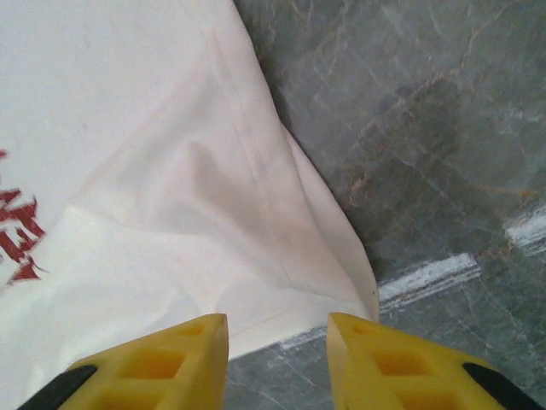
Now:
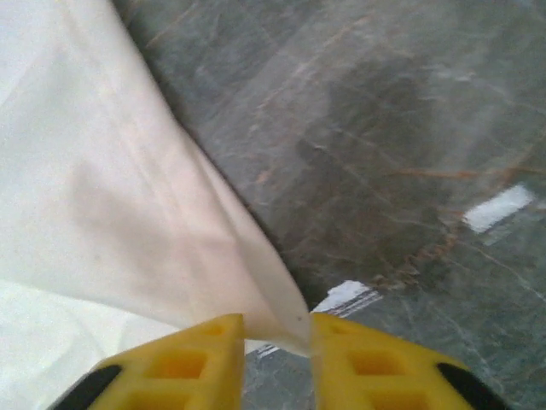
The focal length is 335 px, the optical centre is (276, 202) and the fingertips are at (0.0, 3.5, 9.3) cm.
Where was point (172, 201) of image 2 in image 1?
[272, 196]
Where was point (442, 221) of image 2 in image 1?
[505, 229]
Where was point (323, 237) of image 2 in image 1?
[403, 235]
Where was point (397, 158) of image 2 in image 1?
[472, 177]
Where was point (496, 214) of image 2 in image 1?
out of view
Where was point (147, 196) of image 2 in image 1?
[254, 190]
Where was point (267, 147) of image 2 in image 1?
[365, 161]
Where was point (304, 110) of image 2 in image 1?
[399, 135]
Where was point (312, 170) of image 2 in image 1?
[400, 181]
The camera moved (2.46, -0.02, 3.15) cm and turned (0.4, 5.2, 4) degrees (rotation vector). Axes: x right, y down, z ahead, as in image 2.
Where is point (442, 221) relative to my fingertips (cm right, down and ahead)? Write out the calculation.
Same point in image 1: (505, 229)
Lens distortion: small, but the parallax is too slight for a reliable depth
Depth by eye ~ 9.6 cm
Right of the camera = (x - centre x) * depth / focal length = (442 - 276) * 9.6 / 335 = 4.8 cm
Down from the camera = (y - centre y) * depth / focal length = (221 - 202) * 9.6 / 335 = 0.5 cm
From the fingertips = (right, down, depth) - fingertips = (4.8, 0.5, 9.6) - (0.0, 3.5, 9.3) = (4.8, -3.0, 0.3) cm
Would the fingertips close on that exact spot? no
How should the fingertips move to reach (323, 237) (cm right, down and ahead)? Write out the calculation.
Same point in image 1: (403, 235)
Lens distortion: small
Corrected for the turn = (403, 235) rotated by (-0.4, -5.2, -4) degrees = (371, 229)
Shift in x = 371 - 323 = 48 px
Pixels from centre = 371 - 276 = 95 px
Depth = (focal length * move right - pixels from centre * move ahead) / shift = (335 * 2.46 - 95 * 3.15) / 48 = (824.1 - 299.25) / 48 = 524.85 / 48 = 10.9 cm
Right of the camera = (x - centre x) * depth / focal length = (323 - 276) * 10.9 / 335 = 1.5 cm
Down from the camera = (y - centre y) * depth / focal length = (237 - 202) * 10.9 / 335 = 1.1 cm
From the fingertips = (right, down, depth) - fingertips = (1.5, 1.1, 10.9) - (0.0, 3.5, 9.3) = (1.5, -2.4, 1.6) cm
Would the fingertips close on that exact spot? no
